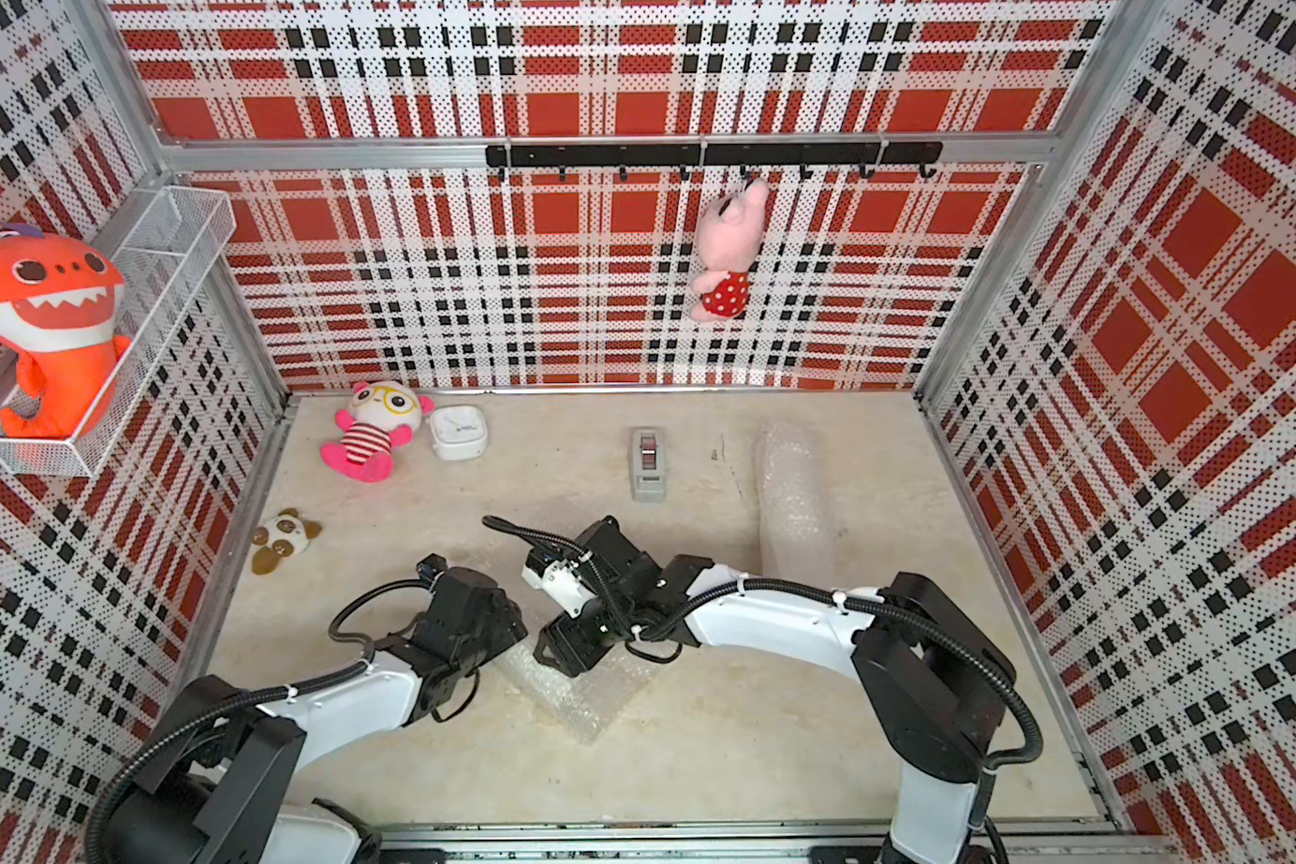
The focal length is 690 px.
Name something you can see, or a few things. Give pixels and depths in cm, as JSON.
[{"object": "brown white plush dog", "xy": [286, 534], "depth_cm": 101.4}, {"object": "white alarm clock", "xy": [459, 432], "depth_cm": 114.2}, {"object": "pink striped plush doll", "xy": [381, 417], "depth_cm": 111.8}]
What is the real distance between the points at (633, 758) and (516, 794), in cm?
14.7
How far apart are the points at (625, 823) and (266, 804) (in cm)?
48.8
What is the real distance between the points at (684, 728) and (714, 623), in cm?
32.4
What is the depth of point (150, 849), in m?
0.426
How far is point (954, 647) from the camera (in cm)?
45.3
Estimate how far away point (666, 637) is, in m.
0.653
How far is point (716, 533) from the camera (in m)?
1.048
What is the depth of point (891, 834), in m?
0.646
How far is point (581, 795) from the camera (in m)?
0.815
